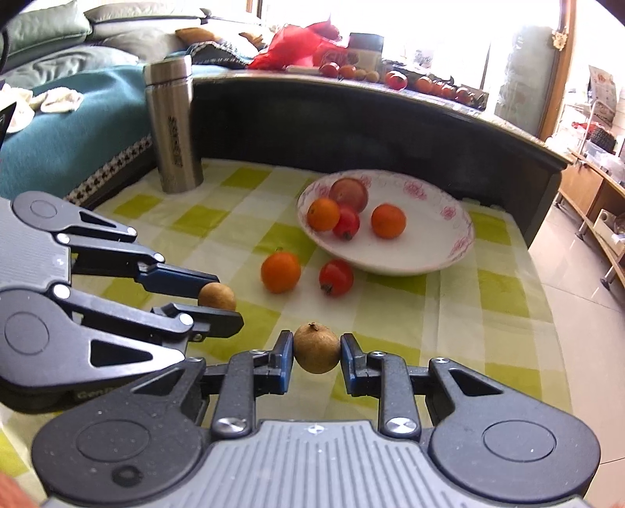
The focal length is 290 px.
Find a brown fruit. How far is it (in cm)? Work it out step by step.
Location: (315, 344)
Opposite edges: (316, 323), (316, 373)
Size in pixels = 373 - 323 = 50 px
Actual size ≈ 2.4 cm
Depth = focal length · actual size / size in pixels = 290 · 2.4 / 50 = 13.9 cm
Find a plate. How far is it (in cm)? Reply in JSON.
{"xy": [439, 233], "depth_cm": 28.8}
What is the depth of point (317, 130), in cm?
36.0
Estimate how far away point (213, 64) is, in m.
0.60
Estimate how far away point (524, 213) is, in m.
0.34
